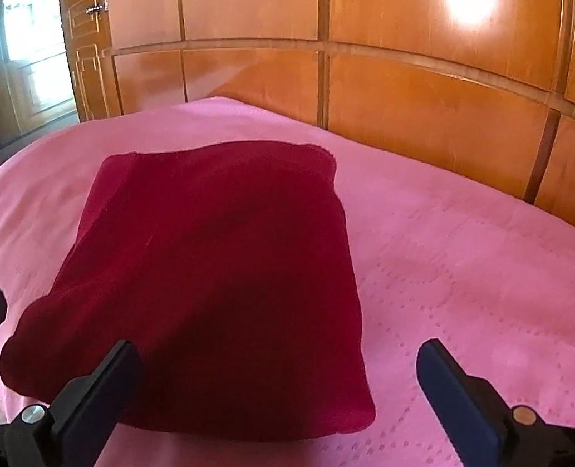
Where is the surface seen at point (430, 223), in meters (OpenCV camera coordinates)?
(0.143, -0.011, 0.323)

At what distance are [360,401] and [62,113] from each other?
3.811m

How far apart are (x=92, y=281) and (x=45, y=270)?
0.487ft

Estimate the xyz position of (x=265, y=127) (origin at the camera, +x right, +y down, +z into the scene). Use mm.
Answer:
(-36, -181, 564)

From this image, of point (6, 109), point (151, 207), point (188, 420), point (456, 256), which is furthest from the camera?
point (6, 109)

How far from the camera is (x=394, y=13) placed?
16.43 inches

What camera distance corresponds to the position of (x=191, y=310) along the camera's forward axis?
0.148 m

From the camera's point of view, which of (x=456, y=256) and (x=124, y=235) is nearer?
(x=124, y=235)

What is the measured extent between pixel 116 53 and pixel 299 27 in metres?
0.703

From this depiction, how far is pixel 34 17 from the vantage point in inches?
83.74

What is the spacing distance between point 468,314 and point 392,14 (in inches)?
17.09

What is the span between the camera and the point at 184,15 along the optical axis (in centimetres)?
64.9

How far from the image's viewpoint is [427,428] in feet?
0.520

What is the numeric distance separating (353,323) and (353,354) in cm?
1.7

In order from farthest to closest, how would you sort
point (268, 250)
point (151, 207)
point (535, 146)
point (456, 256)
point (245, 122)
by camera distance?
point (245, 122), point (535, 146), point (456, 256), point (151, 207), point (268, 250)

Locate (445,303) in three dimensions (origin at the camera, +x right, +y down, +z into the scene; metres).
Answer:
(0.118, 0.051, 0.235)

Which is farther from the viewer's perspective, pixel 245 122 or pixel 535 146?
pixel 245 122

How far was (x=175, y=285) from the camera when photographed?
0.161 m

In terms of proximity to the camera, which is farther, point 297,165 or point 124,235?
point 297,165

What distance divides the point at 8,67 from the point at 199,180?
359.3cm

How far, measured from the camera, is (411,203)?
1.169 feet

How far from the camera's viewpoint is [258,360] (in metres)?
0.138

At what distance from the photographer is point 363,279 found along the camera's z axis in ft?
0.853
